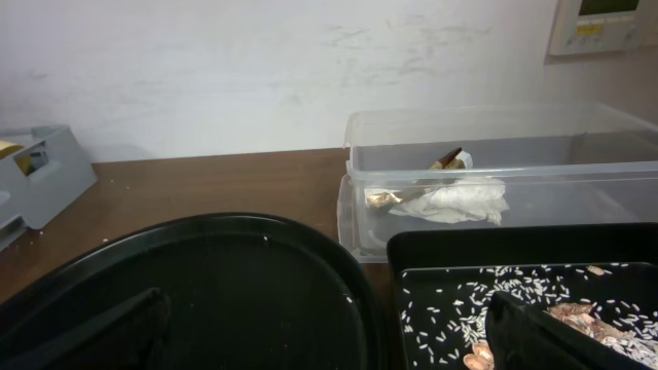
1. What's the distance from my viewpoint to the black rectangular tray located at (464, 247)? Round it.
Approx. 0.32 meters.
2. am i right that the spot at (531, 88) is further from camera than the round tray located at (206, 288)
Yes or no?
Yes.
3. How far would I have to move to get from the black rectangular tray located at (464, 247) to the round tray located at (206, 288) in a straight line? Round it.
Approx. 0.26 meters.
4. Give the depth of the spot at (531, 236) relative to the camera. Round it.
Approx. 0.32 meters.
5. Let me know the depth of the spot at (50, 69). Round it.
Approx. 0.58 meters.
